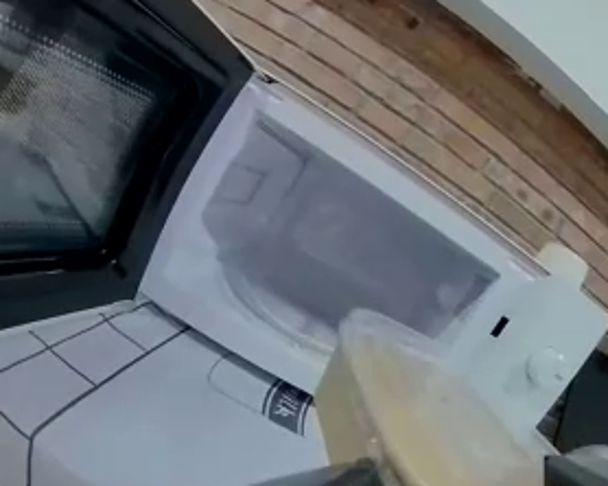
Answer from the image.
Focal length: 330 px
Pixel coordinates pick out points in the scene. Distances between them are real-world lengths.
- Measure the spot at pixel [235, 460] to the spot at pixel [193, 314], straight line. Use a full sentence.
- The actual distance between the spot at pixel [235, 460] and the spot at pixel [193, 314] is close to 15.0 centimeters.
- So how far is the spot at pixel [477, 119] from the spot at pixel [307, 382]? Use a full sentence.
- Taking depth into account, the spot at pixel [477, 119] and the spot at pixel [307, 382] are 67.2 centimeters apart.
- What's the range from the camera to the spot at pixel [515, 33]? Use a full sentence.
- Measured from the camera, the spot at pixel [515, 33] is 53.6 centimeters away.
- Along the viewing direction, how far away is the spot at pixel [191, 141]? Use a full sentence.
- Relative to the camera, the spot at pixel [191, 141] sits at a depth of 29.5 centimeters.
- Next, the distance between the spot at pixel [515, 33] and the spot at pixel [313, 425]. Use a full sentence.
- The distance of the spot at pixel [515, 33] from the spot at pixel [313, 425] is about 76.7 centimeters.
